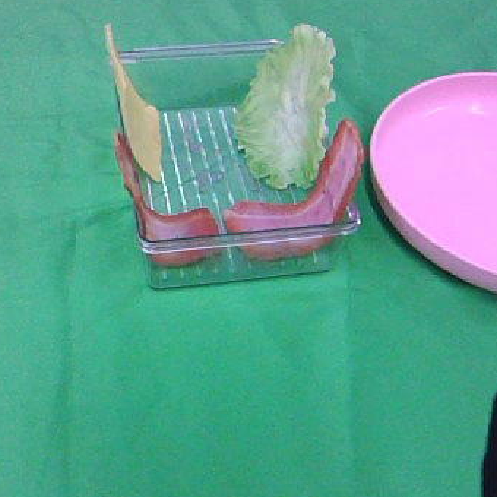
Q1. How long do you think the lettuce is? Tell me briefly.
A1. The estimate for the length of the lettuce is 109 millimeters.

